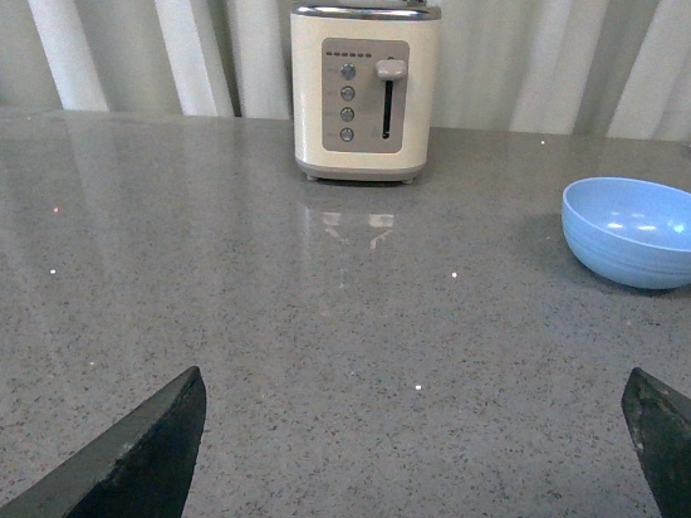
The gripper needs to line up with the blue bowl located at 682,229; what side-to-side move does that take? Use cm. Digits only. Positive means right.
26.9
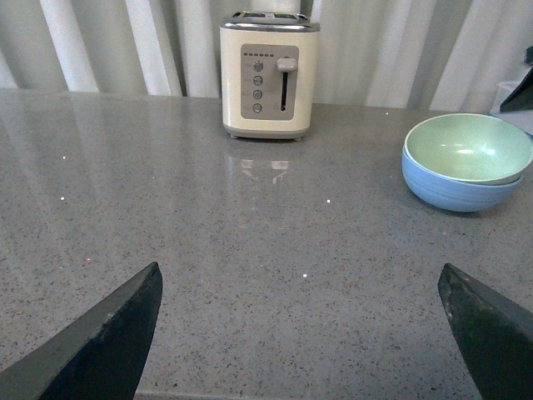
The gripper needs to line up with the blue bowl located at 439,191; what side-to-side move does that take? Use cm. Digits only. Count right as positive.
18.6
